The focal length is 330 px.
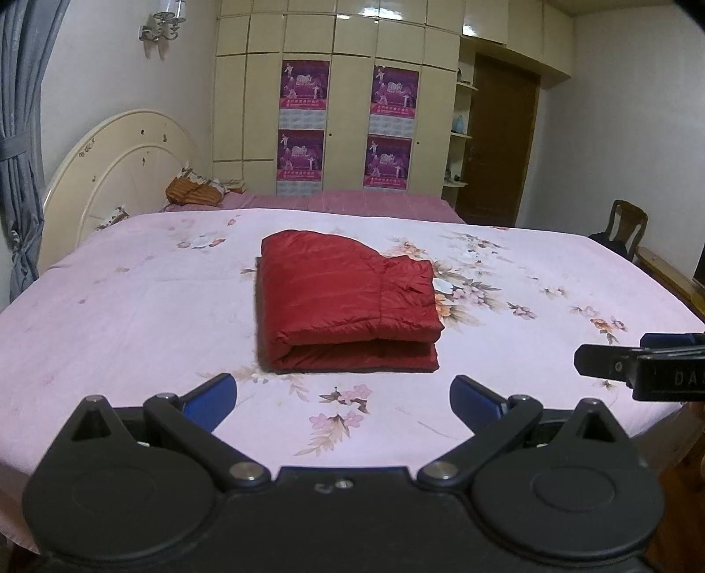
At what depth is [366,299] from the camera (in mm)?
413

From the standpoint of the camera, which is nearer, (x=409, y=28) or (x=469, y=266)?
(x=469, y=266)

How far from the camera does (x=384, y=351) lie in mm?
400

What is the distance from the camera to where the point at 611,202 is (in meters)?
2.13

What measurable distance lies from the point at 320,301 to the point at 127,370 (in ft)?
0.85

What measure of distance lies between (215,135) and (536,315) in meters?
2.85

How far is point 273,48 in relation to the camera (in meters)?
2.10

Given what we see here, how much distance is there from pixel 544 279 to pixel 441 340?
38.3 centimetres

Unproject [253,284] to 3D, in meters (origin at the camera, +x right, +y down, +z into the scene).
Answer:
(-0.158, -0.028, 0.546)

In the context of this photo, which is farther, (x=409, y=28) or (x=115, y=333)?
(x=409, y=28)

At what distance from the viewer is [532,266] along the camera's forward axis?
715 mm

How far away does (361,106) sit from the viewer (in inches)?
96.86

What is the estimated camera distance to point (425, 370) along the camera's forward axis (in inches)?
15.96

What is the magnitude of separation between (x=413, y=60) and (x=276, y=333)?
287.9cm

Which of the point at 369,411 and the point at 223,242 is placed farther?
the point at 223,242

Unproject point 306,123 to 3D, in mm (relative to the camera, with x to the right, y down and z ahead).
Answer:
(-337, -1514, 2511)

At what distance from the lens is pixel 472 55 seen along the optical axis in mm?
2528

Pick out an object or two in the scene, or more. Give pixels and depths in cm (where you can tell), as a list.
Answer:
- red padded jacket [345,299]: 40.5 cm
- pink floral bedsheet [131,308]: 44.2 cm
- wooden chair [621,228]: 196.7 cm
- grey curtain [21,145]
- brown door [498,145]: 310.9 cm
- cream headboard [119,176]: 118.6 cm
